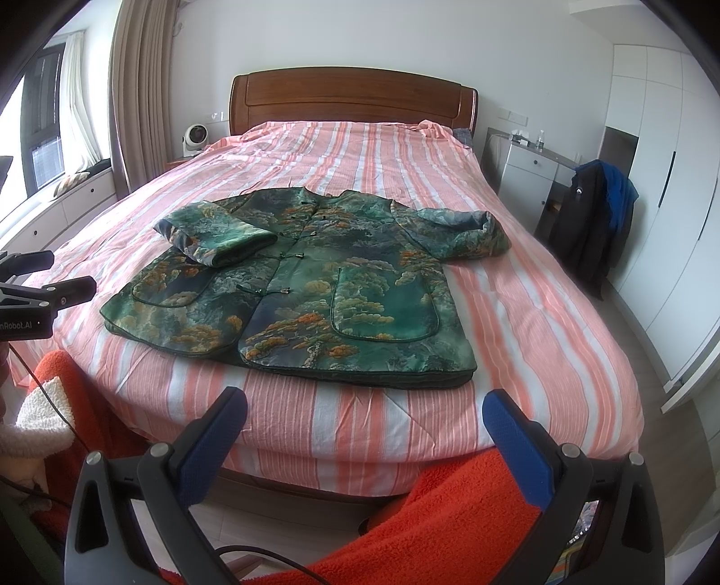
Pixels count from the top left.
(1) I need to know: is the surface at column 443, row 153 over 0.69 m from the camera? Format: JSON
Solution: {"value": true}
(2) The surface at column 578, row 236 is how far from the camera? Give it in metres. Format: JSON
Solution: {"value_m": 1.450}
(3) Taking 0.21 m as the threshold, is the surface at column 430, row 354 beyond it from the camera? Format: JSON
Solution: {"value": true}
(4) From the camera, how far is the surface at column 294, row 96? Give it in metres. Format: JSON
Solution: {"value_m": 1.641}
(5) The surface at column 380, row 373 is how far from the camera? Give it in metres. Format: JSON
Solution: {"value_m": 0.257}
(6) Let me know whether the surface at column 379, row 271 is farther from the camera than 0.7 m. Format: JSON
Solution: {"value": false}
